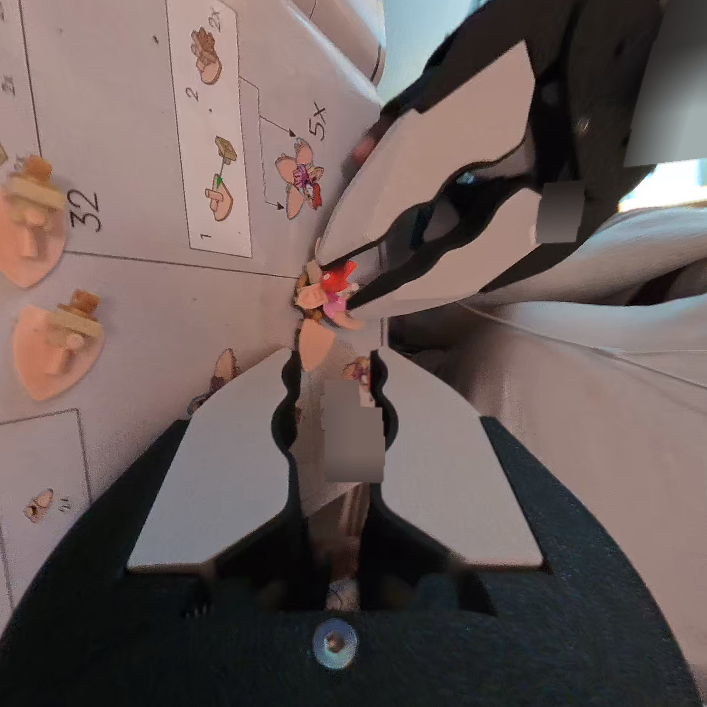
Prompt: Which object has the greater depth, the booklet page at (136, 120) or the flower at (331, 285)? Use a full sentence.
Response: Of the booklet page at (136, 120) and the flower at (331, 285), the more distant from the viewpoint is the flower.

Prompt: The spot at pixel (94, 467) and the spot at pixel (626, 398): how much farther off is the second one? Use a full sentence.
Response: The depth of the spot at pixel (626, 398) exceeds that of the spot at pixel (94, 467) by 138 millimetres.

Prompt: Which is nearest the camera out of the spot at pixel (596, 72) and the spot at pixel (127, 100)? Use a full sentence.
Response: Weighing the spot at pixel (596, 72) against the spot at pixel (127, 100) for camera distance, the nearer is the spot at pixel (127, 100).

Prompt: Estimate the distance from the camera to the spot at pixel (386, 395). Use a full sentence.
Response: The distance from the camera to the spot at pixel (386, 395) is 101 millimetres.

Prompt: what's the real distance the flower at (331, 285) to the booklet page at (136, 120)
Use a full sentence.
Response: As the crow flies, the flower at (331, 285) to the booklet page at (136, 120) is 74 millimetres.

